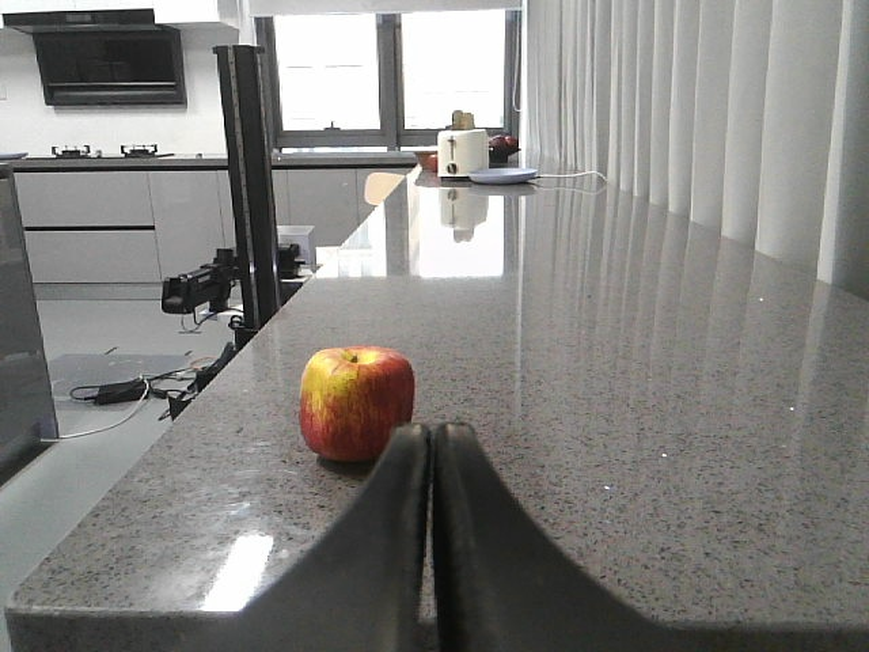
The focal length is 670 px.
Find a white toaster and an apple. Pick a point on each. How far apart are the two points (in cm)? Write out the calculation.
White toaster: pixel (466, 151), depth ≈ 233.4 cm
Apple: pixel (356, 402), depth ≈ 39.1 cm
Offset in the image plane ≈ 61.3 cm
Depth offset = 233.4 - 39.1 = 194.3 cm
Distance = sqrt(offset in the image plane^2 + depth offset^2) = sqrt(61.3^2 + 194.3^2) = 203.7 cm
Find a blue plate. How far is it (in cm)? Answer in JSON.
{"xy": [504, 174], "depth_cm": 218.2}
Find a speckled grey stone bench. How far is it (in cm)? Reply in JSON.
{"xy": [638, 408], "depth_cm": 49.3}
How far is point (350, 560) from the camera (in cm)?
7.8
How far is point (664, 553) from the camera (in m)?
0.33
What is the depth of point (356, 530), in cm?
8.5
